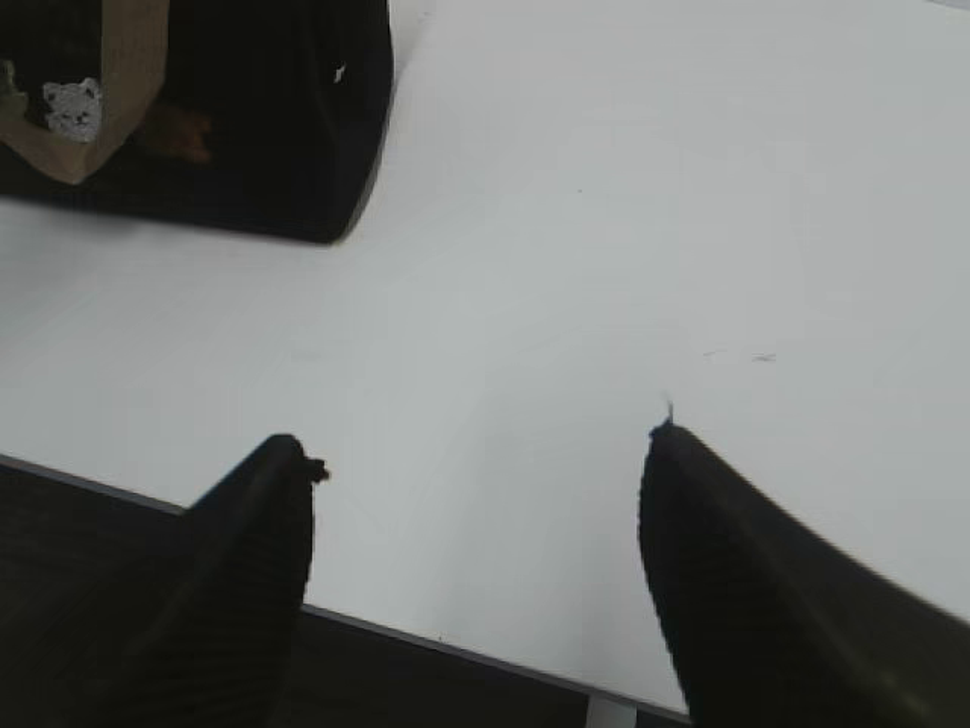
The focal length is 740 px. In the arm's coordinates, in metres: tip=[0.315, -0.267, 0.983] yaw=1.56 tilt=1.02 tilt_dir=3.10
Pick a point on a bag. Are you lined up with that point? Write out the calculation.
Bag: pixel (82, 61)
Where the gripper would land if lowered vertically: (445, 697)
Error right in the image ≈ -0.170 m
Error up in the image ≈ 0.249 m
Image right, in the arm's axes = (cos(yaw), sin(yaw)) = (cos(1.56), sin(1.56)) = (0.011, 1.000)
Image up, in the arm's axes = (-sin(yaw), cos(yaw)) = (-1.000, 0.011)
Move = error right * image right + error up * image up = -0.170 * (0.011, 1.000) + 0.249 * (-1.000, 0.011) = (-0.251, -0.167) m
New position = tip + move = (0.315, -0.267) + (-0.251, -0.167) = (0.064, -0.434) m
Distance to move = sqrt((-0.251)^2 + (-0.167)^2) = 0.301 m
Lined up (within 0.02 m)? 0.301 >= 0.02, so no
